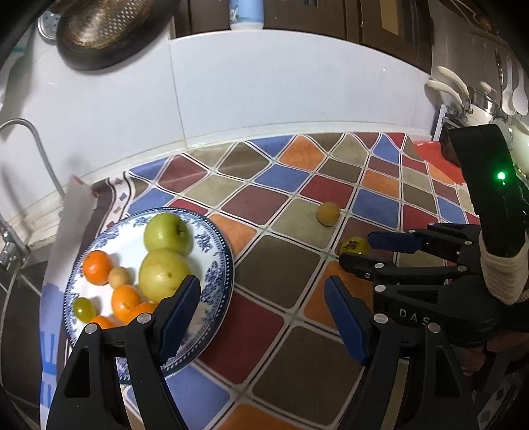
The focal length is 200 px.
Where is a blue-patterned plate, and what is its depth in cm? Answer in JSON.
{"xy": [210, 260], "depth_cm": 19.3}
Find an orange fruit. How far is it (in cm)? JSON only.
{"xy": [125, 299], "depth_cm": 13.8}
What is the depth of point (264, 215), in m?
0.253
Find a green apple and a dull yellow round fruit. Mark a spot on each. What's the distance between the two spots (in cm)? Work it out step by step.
Green apple: at (166, 230), depth ≈ 17.9 cm
Dull yellow round fruit: at (327, 214), depth ≈ 22.1 cm
Difference across the image ≈ 16.6 cm
Depth difference = 22.1 - 17.9 = 4.2 cm
Straight-line distance = √(difference across the image² + depth difference²) = √(16.6² + 4.2²) = 17.1 cm
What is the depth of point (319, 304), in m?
0.164
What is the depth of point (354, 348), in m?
0.067
